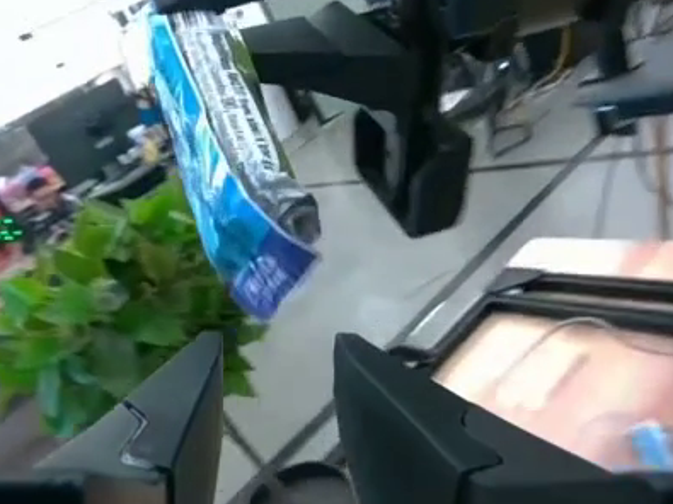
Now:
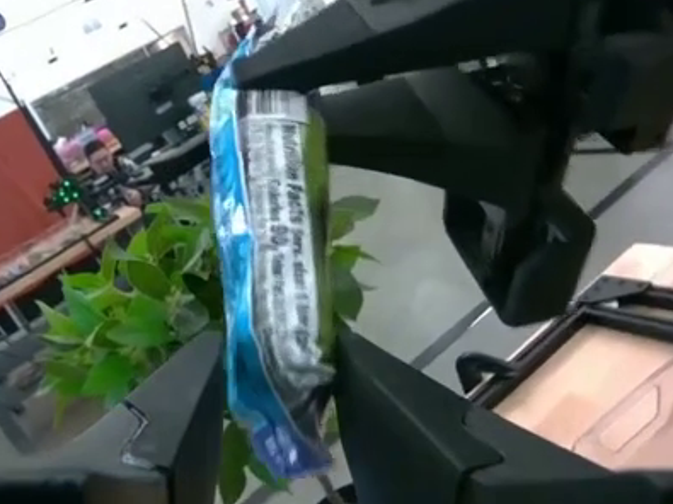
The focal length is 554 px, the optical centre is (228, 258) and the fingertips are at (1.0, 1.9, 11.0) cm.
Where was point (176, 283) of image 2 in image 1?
[99, 269]
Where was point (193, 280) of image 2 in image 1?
[113, 264]
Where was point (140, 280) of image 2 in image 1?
[66, 268]
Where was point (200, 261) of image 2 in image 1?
[115, 247]
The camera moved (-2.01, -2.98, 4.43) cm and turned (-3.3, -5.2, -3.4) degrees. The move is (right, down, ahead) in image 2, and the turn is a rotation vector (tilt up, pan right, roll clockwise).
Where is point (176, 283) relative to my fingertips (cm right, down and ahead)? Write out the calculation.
Match in image 1: (99, 269)
Lens distortion: small
Without the rotation = (99, 269) rotated by (3.3, 5.2, 3.4) degrees = (151, 231)
Disparity in y = 231 − 283 = -52 px
Pixels from centre = 231 − 258 = -27 px
Depth = (focal length × move down − pixels from centre × move ahead) ÷ disparity = (554 × (-2.98) − (-27) × 4.43) ÷ (-52) = (-1650.92 − (-119.61)) ÷ (-52) = -1531.31 ÷ (-52) = 29.4 cm
Right of the camera = (x − centre x) × depth ÷ focal length = (176 − 228) × 29.4 ÷ 554 = -2.8 cm
Down from the camera = (y − centre y) × depth ÷ focal length = (283 − 258) × 29.4 ÷ 554 = 1.3 cm
Offset = (right, down, depth) − fingertips = (-2.8, 1.3, 29.4) − (1.0, 1.9, 11.0) = (-3.8, -0.6, 18.4) cm
Between the fingers? no
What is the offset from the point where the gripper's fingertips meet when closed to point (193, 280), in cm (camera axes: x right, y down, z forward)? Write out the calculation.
Match in image 1: (113, 264)
Lens distortion: small
Without the rotation = (113, 264) rotated by (3.3, 5.2, 3.4) degrees = (165, 227)
Disparity in y = 227 − 280 = -53 px
Pixels from centre = 227 − 258 = -31 px
Depth = (focal length × move down − pixels from centre × move ahead) ÷ disparity = (554 × (-2.98) − (-31) × 4.43) ÷ (-53) = (-1650.92 − (-137.33)) ÷ (-53) = -1513.59 ÷ (-53) = 28.6 cm
Right of the camera = (x − centre x) × depth ÷ focal length = (193 − 228) × 28.6 ÷ 554 = -1.8 cm
Down from the camera = (y − centre y) × depth ÷ focal length = (280 − 258) × 28.6 ÷ 554 = 1.1 cm
Offset = (right, down, depth) − fingertips = (-1.8, 1.1, 28.6) − (1.0, 1.9, 11.0) = (-2.8, -0.8, 17.6) cm
Between the fingers? no
